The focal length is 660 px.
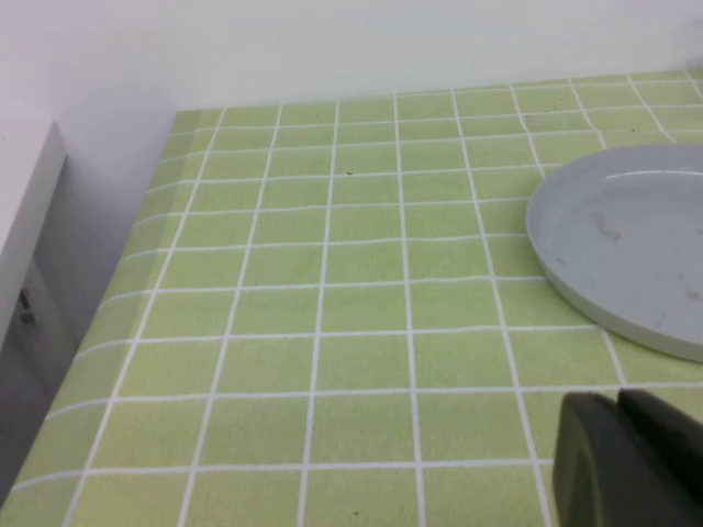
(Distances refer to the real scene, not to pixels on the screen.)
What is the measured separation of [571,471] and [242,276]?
321 millimetres

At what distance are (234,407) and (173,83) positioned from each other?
342mm

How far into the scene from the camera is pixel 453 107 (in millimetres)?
566

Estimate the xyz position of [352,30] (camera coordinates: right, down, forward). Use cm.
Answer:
(0.4, -19.9, 54.5)

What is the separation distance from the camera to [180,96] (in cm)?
57.3

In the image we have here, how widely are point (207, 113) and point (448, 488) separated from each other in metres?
0.414

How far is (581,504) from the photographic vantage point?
9.5 cm

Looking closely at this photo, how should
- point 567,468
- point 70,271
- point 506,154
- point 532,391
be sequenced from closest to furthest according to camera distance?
1. point 567,468
2. point 532,391
3. point 506,154
4. point 70,271

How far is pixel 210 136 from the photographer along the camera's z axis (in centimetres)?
55.0

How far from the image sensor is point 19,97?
0.561 metres

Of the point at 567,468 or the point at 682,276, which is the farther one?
the point at 682,276

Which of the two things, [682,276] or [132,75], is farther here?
[132,75]

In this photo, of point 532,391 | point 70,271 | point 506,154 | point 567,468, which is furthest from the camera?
point 70,271

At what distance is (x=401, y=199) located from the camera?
0.462 meters

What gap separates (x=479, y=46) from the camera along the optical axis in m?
0.563

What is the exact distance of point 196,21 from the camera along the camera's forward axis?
0.530 meters

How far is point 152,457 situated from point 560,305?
227 mm

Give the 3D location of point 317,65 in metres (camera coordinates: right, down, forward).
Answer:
(-0.025, -0.177, 0.564)

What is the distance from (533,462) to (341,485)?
0.085 metres

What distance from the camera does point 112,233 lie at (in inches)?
26.37

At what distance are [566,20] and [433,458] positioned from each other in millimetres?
414

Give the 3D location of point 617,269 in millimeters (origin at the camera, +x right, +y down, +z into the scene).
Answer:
(158, -2, 390)

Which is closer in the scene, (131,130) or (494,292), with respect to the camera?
(494,292)
